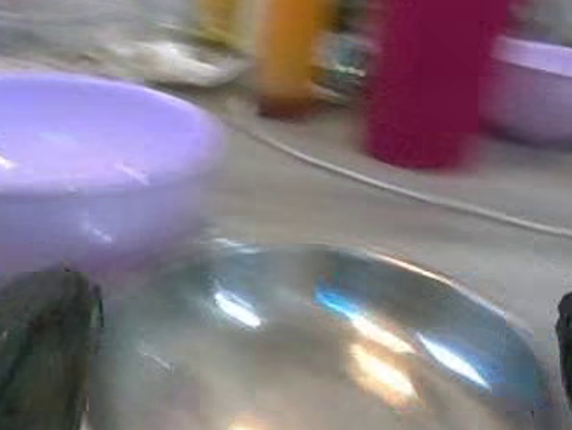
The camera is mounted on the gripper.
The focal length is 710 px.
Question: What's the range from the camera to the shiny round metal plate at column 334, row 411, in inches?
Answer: Approximately 9.1 in.

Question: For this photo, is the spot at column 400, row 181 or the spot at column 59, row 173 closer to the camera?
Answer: The spot at column 59, row 173.

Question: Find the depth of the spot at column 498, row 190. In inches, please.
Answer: Approximately 18.2 in.

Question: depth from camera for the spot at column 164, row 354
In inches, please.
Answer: Approximately 9.0 in.

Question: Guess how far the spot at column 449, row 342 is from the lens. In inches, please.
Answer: Approximately 9.8 in.

